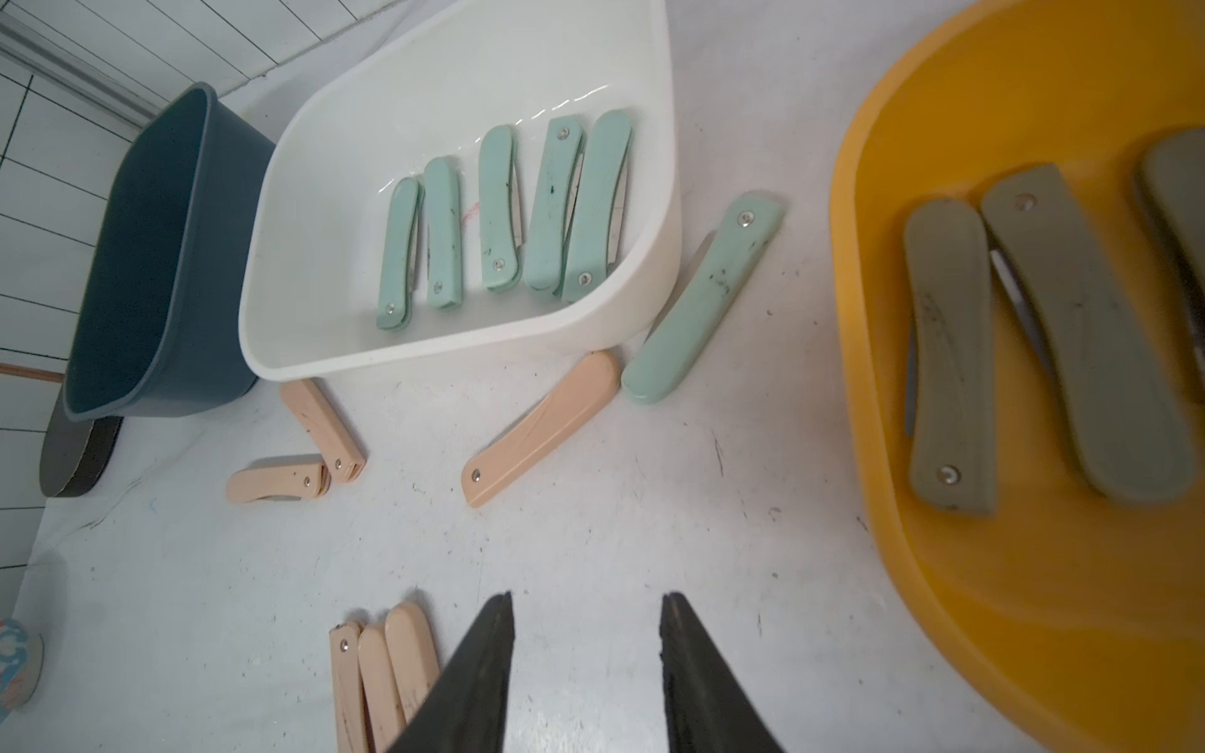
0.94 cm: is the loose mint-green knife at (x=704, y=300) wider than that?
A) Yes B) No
A)
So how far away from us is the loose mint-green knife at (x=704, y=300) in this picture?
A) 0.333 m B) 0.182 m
B)
